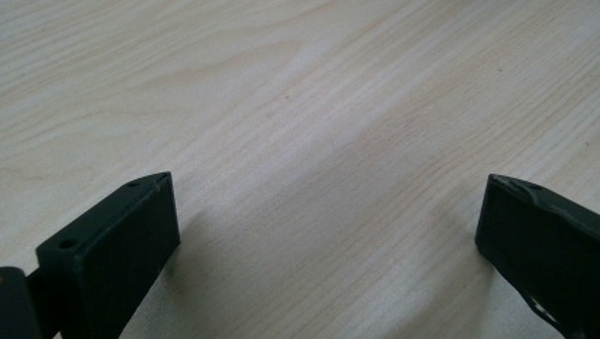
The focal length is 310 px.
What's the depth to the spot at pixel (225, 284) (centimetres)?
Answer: 9.3 centimetres
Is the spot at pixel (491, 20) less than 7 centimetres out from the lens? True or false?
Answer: false
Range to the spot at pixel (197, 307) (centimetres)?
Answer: 9.0 centimetres
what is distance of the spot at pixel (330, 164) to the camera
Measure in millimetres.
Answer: 109 millimetres
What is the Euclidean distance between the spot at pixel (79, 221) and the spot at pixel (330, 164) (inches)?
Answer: 2.9 inches
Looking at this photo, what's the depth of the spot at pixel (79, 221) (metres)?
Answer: 0.060 metres
